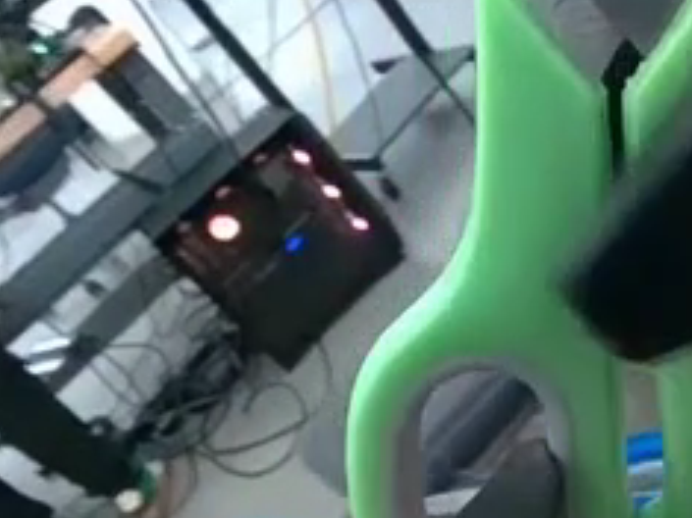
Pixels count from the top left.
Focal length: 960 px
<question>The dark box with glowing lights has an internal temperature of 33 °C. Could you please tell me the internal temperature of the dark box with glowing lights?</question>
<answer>Its internal temperature is 33 °C.</answer>
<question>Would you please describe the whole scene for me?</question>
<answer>A light green object with a loop, resembling a scissors handle, fills much of the right side close to the camera, with a blurry black shape in front of it. Behind it, a dark box with several glowing lights stands near a desk, and a tangle of cables lies on the floor. The view is tilted and the background is blurry.</answer>
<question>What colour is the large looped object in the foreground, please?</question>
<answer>Light green</answer>
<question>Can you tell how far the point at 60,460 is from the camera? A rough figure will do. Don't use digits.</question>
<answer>eight feet</answer>
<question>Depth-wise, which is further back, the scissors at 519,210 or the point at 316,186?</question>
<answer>the point at 316,186</answer>
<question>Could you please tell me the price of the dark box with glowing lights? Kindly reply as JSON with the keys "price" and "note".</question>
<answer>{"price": null, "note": "Sorry, the price can't be told from the photo."}</answer>
